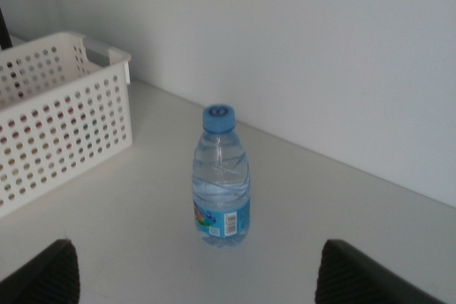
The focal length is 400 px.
### For alignment with the dustbin, is a left correction of the hand required?
A. No
B. Yes
B.

### left or right for the bottle
A. right
B. left
A.

### What is the projected distance from the fingertips to the dustbin along the approach direction?
A. 0.374m
B. 0.200m
A.

### Depth reading at the bottle?
A. 0.224m
B. 0.733m
C. 0.124m
D. 0.406m
D.

